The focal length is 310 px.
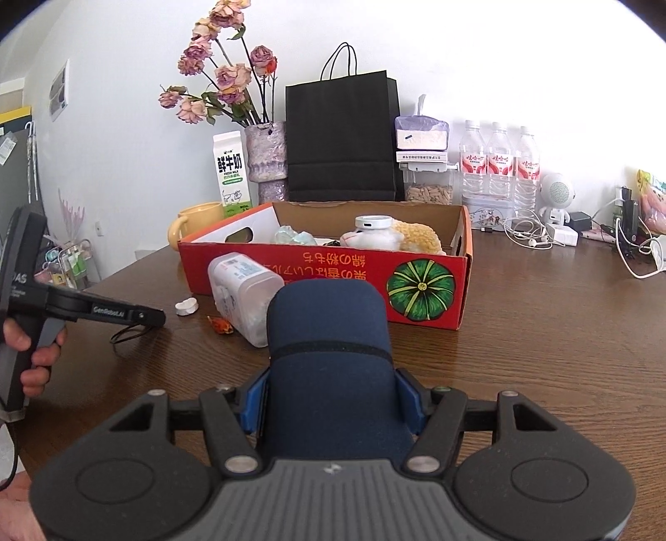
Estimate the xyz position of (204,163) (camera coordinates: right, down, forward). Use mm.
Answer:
(-424, -448, 880)

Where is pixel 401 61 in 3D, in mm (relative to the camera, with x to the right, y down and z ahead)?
(155, -553, 546)

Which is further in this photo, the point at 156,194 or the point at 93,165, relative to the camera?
the point at 93,165

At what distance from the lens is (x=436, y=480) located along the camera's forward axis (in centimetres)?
5.1

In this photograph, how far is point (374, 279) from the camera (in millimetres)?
265

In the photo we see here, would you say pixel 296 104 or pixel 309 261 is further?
pixel 296 104

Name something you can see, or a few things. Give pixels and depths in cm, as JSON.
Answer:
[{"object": "navy case", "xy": [329, 354], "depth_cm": 11.1}]

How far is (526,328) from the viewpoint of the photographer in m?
0.255

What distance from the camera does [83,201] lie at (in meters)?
1.291

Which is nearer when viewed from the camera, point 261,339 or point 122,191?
point 261,339

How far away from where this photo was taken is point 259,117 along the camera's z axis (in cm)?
65.4

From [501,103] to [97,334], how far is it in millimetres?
845

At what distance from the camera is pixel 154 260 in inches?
21.00

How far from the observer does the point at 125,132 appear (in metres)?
0.952

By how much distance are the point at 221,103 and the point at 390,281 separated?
72.2cm

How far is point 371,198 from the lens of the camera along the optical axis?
2.061ft

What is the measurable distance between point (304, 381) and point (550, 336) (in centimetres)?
25.2

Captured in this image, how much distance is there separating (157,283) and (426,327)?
0.391 meters
